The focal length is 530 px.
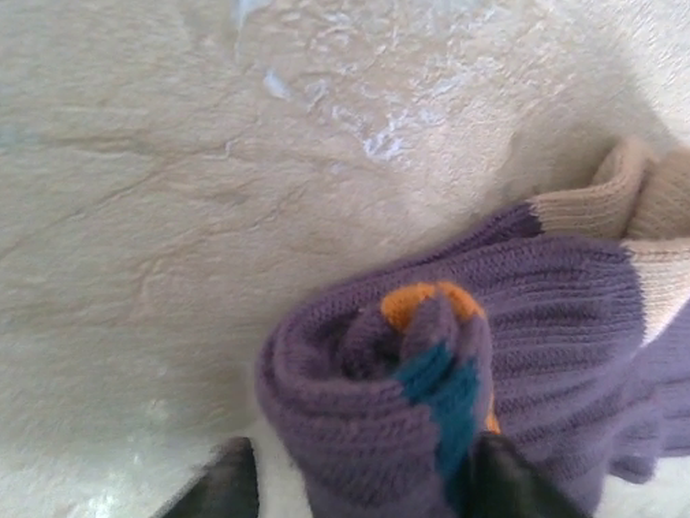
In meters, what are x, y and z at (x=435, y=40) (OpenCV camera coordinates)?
(0.015, -0.036, 0.089)

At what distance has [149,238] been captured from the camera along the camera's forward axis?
8.4 cm

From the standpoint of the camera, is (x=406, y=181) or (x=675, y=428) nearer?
(x=406, y=181)

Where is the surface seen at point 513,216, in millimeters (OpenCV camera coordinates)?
(33, -8, 104)

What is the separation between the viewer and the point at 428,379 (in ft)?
0.259

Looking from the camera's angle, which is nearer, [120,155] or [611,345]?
[120,155]

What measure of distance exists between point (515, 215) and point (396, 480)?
0.056m

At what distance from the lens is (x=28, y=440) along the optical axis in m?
0.090

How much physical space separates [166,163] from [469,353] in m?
0.055

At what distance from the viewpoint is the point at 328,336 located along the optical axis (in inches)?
3.55

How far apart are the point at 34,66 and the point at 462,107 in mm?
66

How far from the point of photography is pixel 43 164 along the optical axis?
75mm

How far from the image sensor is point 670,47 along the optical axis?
108mm

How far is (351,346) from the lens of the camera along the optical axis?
88 mm

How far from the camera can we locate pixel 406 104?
0.091 metres

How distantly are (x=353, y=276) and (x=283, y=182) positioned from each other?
0.077 ft

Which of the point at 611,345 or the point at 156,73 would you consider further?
the point at 611,345

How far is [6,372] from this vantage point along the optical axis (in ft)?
0.276

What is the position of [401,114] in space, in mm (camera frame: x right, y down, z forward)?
(10, -25, 92)

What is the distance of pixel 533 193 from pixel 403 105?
3.7cm

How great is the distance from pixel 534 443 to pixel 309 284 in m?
0.065

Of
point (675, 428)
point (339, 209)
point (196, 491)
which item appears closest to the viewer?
point (196, 491)

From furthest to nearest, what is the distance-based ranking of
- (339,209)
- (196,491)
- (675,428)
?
(675,428) → (339,209) → (196,491)
